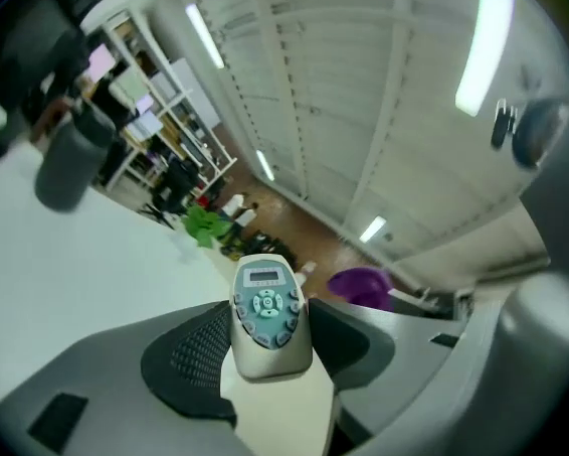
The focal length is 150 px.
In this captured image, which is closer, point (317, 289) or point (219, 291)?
point (219, 291)

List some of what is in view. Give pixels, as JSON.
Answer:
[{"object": "cloth", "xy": [363, 285]}, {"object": "cream remote control", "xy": [268, 315]}]

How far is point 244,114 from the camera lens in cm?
313.7

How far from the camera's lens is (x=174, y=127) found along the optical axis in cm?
210.1

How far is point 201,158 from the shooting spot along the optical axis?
3.267 m

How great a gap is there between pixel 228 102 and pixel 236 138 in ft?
3.382

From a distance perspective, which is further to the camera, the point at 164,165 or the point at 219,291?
the point at 164,165

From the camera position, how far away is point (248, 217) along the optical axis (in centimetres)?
413.3

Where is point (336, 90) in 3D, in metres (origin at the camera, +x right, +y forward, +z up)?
(0.691, 1.480, 1.724)

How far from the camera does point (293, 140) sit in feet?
9.109

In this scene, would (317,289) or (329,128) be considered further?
(317,289)

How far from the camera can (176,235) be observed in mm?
602

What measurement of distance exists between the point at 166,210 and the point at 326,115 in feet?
8.782

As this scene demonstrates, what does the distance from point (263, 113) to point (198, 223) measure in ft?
11.015

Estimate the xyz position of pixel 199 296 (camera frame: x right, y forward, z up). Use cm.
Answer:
(-25.9, 40.8, -21.5)

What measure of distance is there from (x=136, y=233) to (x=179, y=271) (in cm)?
19.2

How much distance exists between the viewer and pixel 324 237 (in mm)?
4337

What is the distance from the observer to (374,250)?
3913mm
